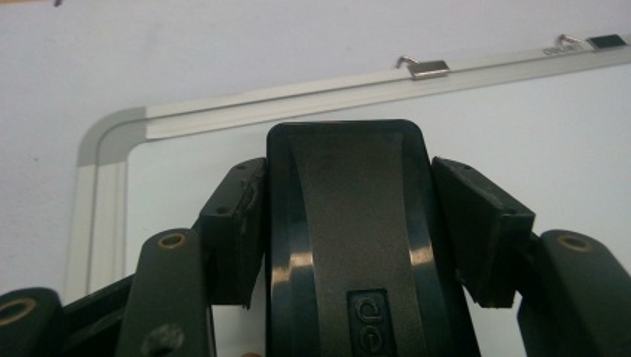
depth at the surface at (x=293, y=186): 8.5 cm.
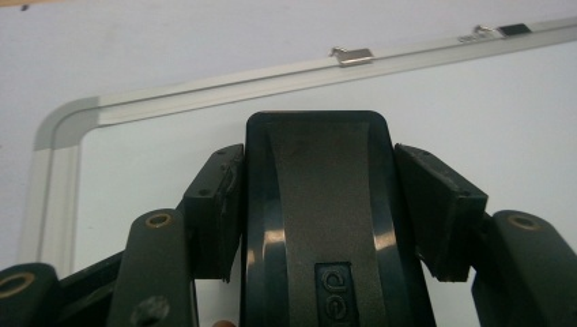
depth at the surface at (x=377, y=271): 7.2 cm.
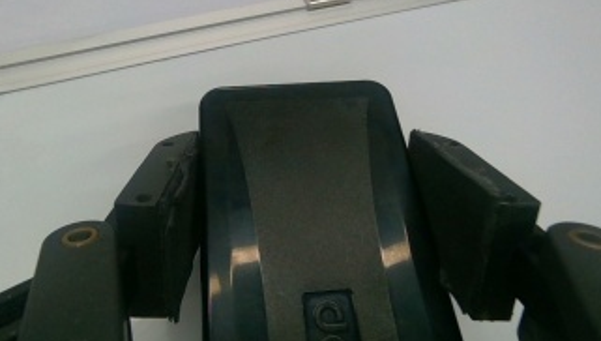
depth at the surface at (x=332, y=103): 9.4 cm.
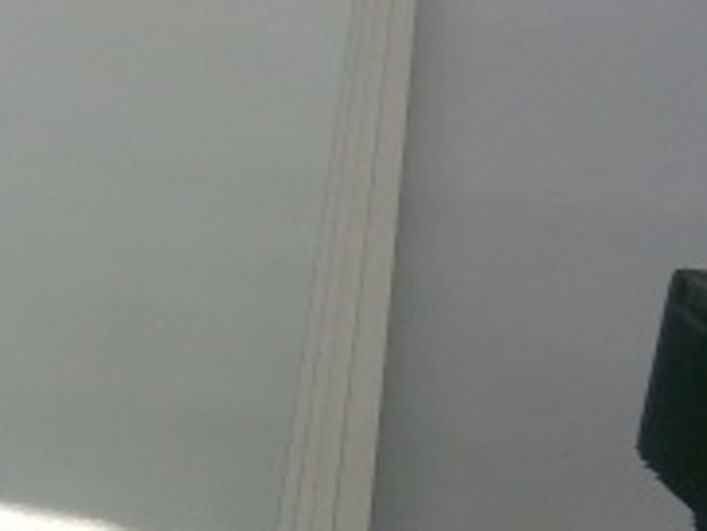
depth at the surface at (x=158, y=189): 20.9 cm.
